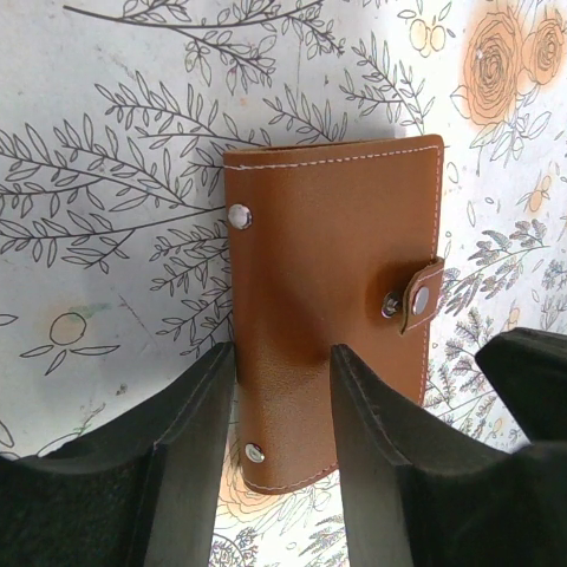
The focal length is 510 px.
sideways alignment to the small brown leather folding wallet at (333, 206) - 1.4 centimeters right
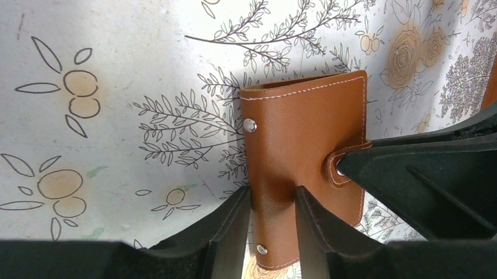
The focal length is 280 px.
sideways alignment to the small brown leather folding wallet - 1.6 centimeters right
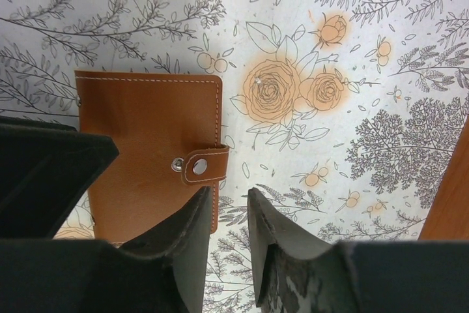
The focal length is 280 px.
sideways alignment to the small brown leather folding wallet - 4.0 centimeters left
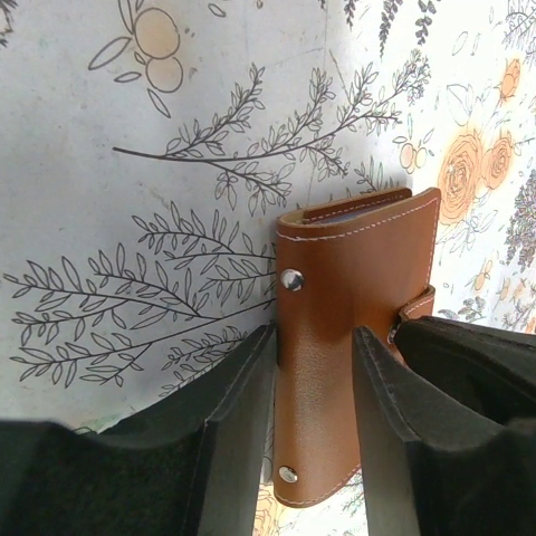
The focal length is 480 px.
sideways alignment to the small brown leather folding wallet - 1.2 centimeters right
